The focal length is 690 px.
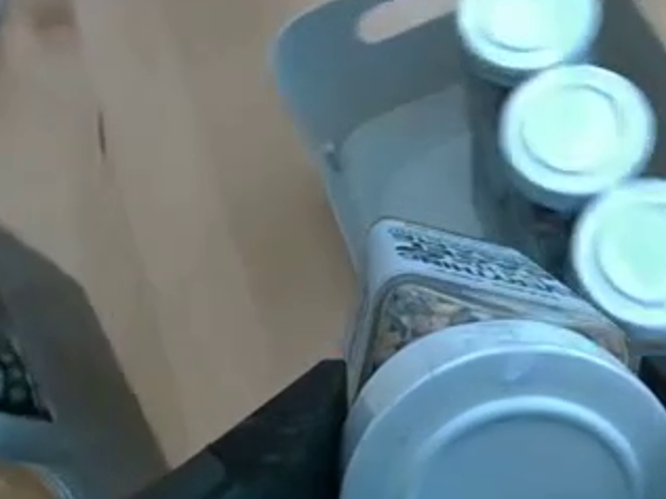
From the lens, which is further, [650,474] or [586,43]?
[586,43]

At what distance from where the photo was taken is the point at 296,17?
274 millimetres

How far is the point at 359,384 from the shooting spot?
0.321ft

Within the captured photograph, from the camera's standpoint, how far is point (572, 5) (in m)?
0.21

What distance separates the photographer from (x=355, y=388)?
0.10 meters

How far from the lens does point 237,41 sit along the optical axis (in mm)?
390

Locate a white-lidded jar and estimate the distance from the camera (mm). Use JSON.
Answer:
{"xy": [513, 491], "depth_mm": 77}

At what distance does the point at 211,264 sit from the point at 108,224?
0.06 meters

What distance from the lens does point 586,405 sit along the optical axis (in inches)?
2.97

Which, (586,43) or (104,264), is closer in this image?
(586,43)

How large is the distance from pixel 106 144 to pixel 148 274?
82 millimetres

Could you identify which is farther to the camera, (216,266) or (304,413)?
(216,266)

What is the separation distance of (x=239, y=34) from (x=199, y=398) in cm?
19.9

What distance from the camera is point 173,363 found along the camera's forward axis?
0.33 meters

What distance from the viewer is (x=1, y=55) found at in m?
0.43

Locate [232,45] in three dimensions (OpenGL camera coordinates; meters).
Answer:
(-0.053, 0.111, -0.390)

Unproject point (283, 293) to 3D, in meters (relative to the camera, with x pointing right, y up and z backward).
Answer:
(-0.022, -0.021, -0.328)

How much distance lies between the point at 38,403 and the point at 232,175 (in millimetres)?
147
